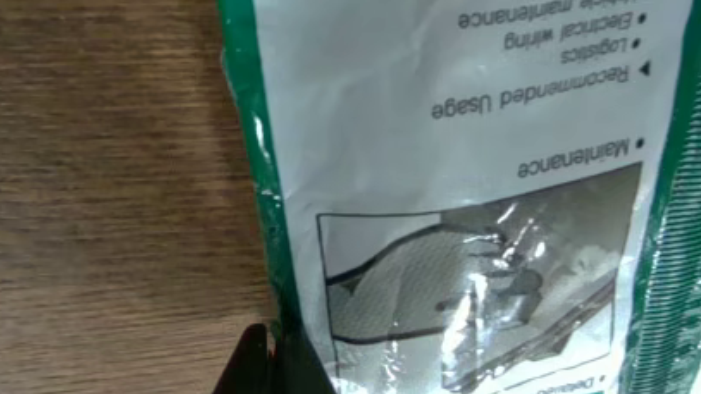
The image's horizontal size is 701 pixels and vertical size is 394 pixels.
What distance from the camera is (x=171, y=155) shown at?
0.278 ft

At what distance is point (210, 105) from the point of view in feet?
0.272

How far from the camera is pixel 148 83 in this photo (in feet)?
0.259

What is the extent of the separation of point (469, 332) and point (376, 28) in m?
0.053

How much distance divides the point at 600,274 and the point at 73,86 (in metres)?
0.090

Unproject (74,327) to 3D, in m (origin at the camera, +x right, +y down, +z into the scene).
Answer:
(-0.048, 0.023, 0.094)

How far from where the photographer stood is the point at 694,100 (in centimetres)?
9.1

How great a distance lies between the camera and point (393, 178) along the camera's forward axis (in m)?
0.082

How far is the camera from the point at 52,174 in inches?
3.18

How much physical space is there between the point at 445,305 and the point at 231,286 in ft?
0.119

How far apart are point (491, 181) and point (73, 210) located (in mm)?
65

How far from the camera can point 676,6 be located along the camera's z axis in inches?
3.24

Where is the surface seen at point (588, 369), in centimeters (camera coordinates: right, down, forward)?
(4.3, 3.1, 11.1)

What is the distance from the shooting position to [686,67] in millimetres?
88

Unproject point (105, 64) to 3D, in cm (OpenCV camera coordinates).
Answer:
(-3.5, -1.9, 7.6)

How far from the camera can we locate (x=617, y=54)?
0.273ft

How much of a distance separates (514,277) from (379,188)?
2.9cm

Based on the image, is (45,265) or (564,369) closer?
(45,265)

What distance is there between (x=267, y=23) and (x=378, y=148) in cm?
2.3

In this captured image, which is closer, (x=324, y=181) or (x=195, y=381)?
(x=324, y=181)
